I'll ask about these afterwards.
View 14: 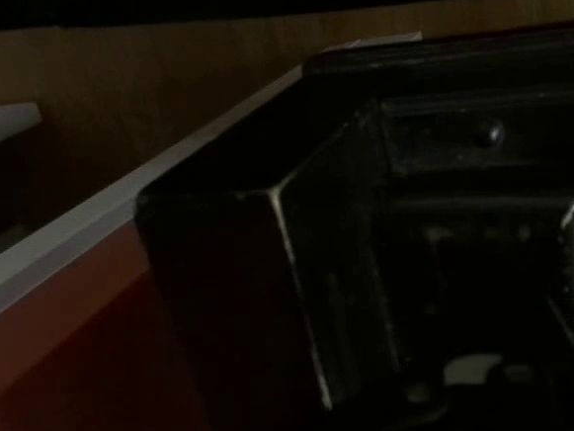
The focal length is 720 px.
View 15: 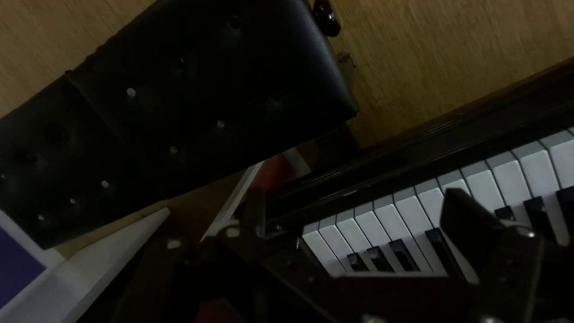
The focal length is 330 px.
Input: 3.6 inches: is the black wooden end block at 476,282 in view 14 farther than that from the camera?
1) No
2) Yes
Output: 2) Yes
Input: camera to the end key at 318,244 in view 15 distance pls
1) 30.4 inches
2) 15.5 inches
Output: 2) 15.5 inches
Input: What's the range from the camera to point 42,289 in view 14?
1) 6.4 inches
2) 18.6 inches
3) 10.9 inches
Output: 2) 18.6 inches
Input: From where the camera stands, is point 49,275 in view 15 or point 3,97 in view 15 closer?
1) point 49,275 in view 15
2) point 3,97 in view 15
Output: 2) point 3,97 in view 15
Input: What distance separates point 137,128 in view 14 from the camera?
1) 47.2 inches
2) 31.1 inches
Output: 1) 47.2 inches
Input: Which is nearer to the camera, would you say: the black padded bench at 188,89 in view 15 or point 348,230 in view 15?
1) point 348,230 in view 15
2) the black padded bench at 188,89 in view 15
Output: 1) point 348,230 in view 15
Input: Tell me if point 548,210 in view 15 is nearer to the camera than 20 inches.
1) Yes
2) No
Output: 1) Yes
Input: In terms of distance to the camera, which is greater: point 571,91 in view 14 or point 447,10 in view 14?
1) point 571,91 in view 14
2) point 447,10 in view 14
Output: 2) point 447,10 in view 14
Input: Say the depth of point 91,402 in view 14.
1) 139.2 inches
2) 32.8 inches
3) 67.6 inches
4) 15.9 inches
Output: 4) 15.9 inches
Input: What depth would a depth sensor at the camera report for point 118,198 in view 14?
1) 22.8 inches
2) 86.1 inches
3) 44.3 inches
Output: 1) 22.8 inches
